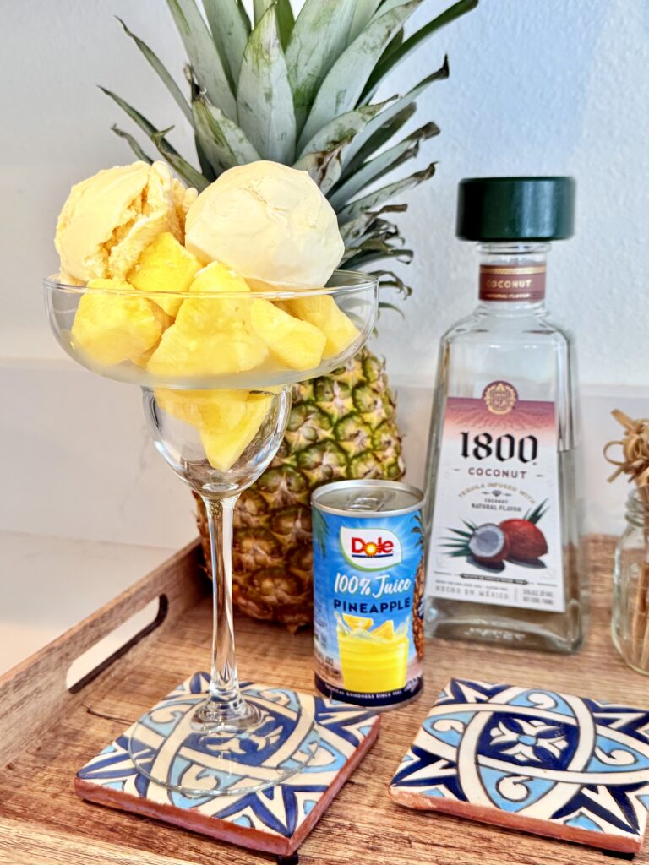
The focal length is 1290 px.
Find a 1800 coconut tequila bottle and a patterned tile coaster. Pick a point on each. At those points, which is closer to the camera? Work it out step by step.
1800 coconut tequila bottle: at (505, 437), depth: about 62.9 cm
Patterned tile coaster: at (242, 811), depth: about 48.7 cm
Compare the depths: 48.7 < 62.9
Closer: patterned tile coaster
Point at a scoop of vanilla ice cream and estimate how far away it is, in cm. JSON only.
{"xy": [266, 226], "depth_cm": 45.8}
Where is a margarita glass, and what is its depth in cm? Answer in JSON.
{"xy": [188, 443], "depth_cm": 51.3}
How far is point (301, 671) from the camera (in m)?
0.617
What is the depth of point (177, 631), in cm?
66.3
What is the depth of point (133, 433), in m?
0.800
